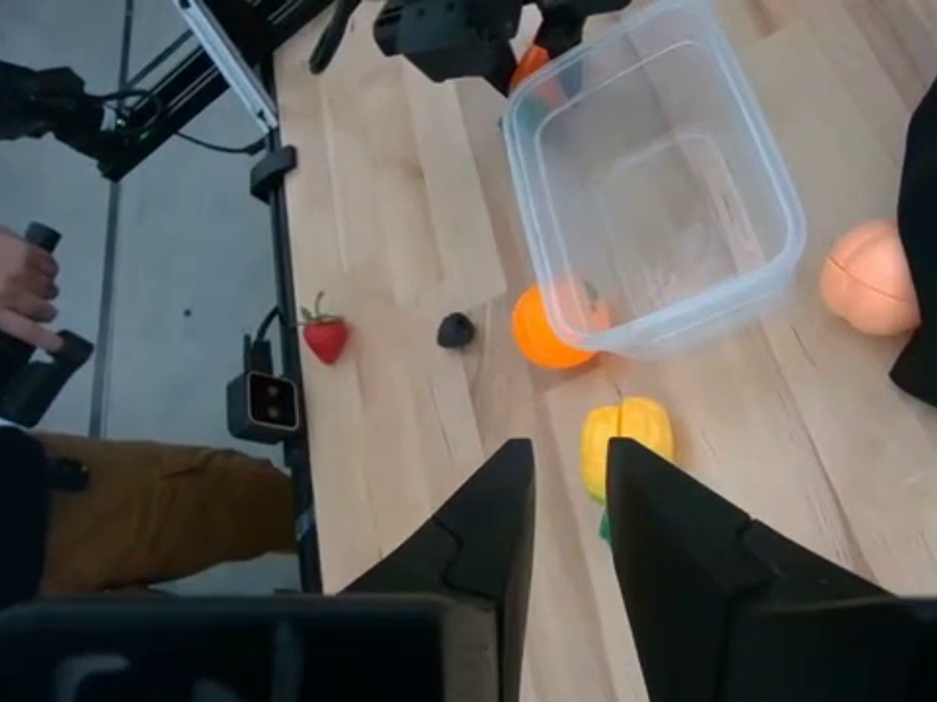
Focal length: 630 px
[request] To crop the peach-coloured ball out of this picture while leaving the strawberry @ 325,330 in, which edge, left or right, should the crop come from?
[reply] right
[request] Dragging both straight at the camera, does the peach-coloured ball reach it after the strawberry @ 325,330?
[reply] no
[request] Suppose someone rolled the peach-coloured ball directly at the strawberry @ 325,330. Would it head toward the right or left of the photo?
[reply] left
